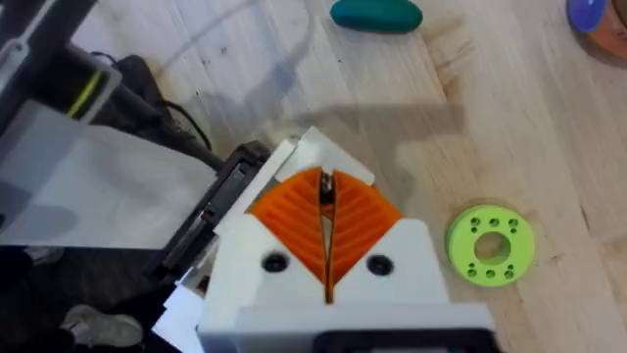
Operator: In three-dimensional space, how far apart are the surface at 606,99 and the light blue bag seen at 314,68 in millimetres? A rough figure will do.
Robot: not in view
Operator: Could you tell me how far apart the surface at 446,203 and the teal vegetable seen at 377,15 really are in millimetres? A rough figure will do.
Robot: 210 millimetres
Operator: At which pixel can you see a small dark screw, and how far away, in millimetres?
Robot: 323,189, 161 millimetres
